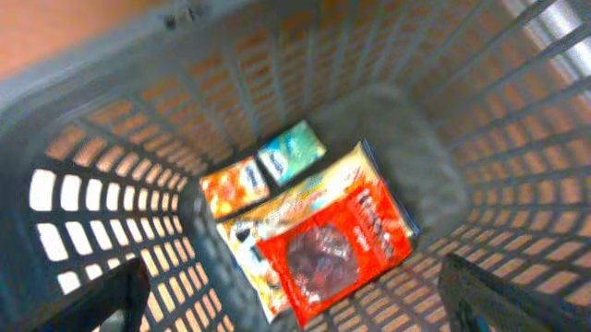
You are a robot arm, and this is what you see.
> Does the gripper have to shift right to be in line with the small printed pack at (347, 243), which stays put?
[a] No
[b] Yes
[b]
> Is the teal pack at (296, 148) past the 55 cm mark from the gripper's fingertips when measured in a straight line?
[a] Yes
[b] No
[b]
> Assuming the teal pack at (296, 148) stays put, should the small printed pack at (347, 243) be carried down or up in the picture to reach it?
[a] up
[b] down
[a]
